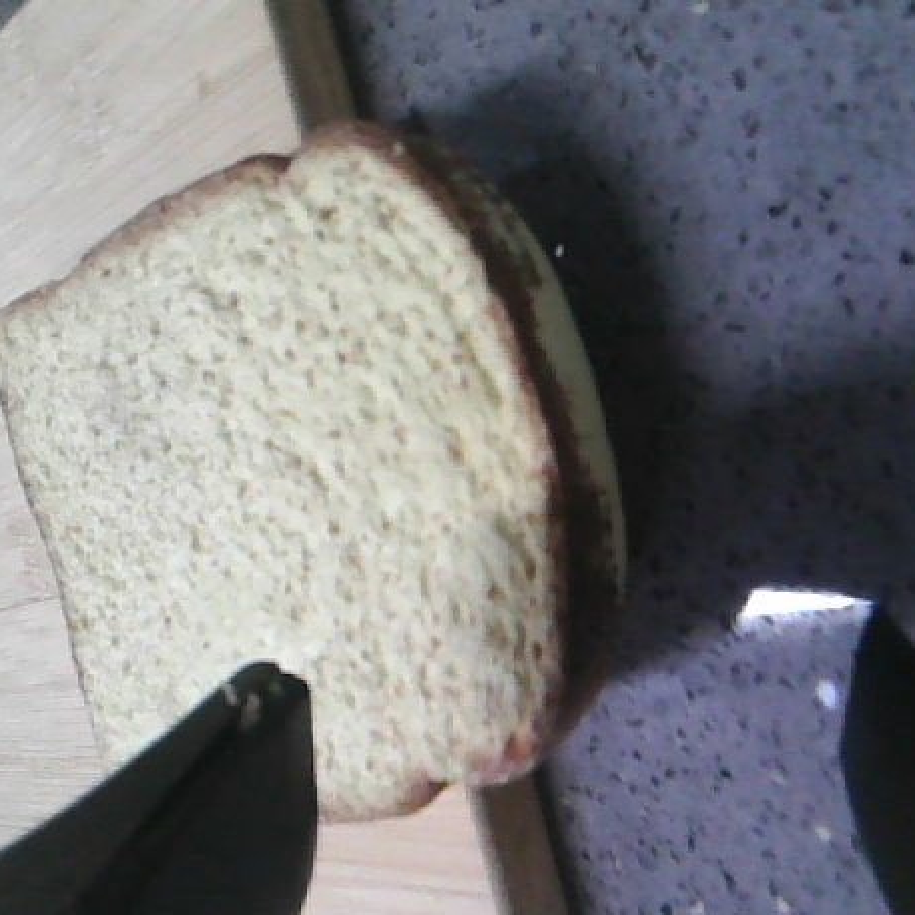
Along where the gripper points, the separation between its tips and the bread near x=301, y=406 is 55 millimeters.
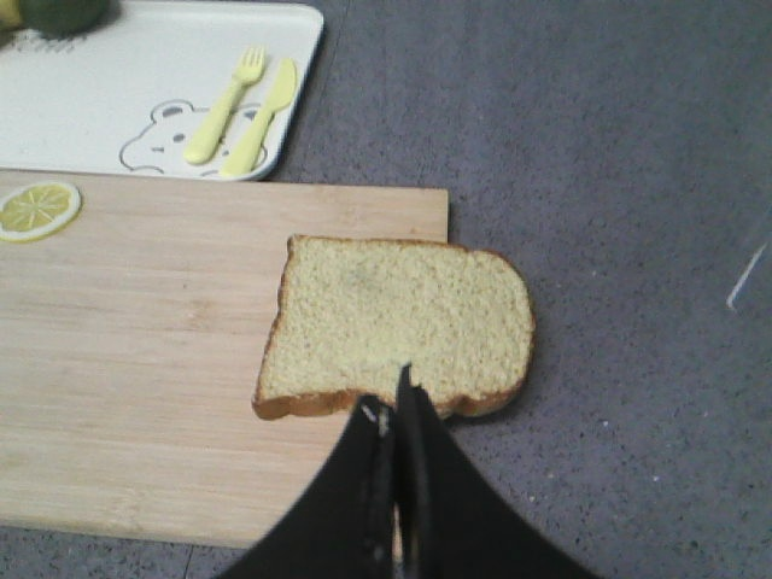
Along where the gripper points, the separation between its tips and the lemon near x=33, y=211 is 292 millimeters.
